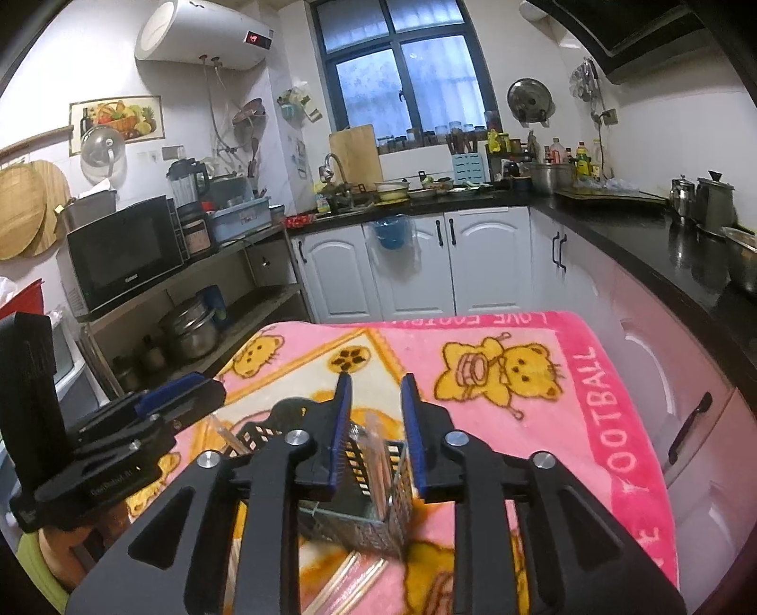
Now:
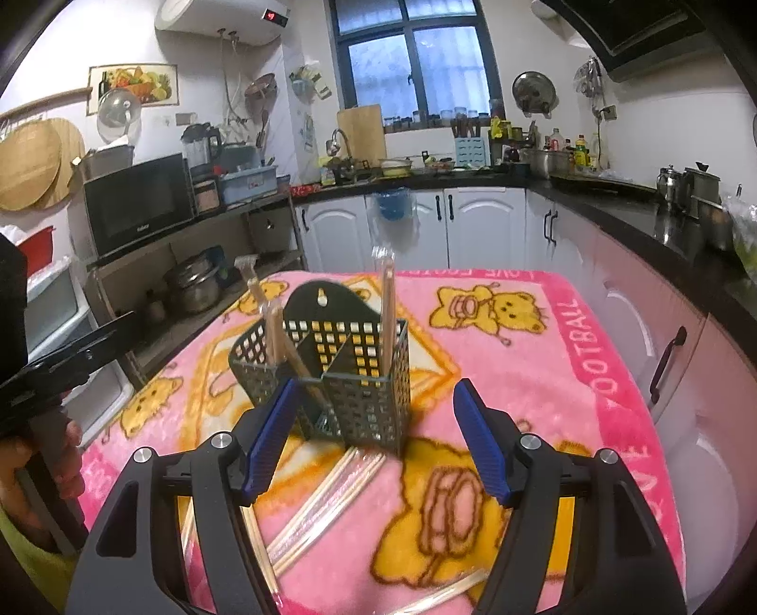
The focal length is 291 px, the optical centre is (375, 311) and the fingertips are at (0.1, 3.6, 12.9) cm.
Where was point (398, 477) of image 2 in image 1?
[400, 581]
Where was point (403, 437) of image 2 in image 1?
[405, 542]
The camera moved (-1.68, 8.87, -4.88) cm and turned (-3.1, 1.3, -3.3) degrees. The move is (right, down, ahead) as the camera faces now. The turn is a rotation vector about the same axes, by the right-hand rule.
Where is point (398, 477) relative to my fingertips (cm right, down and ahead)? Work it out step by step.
In image 1: (400, 581)
Lens distortion: too large to triangulate
Depth ≈ 24.8 cm
Right of the camera ≈ 2.2 cm
Down from the camera ≈ 16.1 cm
From the fingertips = (right, down, depth) - fingertips = (2.2, 16.1, 24.8) - (0.1, 3.6, 12.9) = (2.1, 12.5, 11.9) cm
Would closing now pinch that exact spot? no
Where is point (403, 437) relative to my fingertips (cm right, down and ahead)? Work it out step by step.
In image 1: (405, 542)
Lens distortion: too large to triangulate
Depth ≈ 27.5 cm
Right of the camera ≈ 2.8 cm
Down from the camera ≈ 12.8 cm
From the fingertips = (right, down, depth) - fingertips = (2.8, 12.8, 27.5) - (0.1, 3.6, 12.9) = (2.7, 9.2, 14.6) cm
Would closing now pinch that exact spot? no
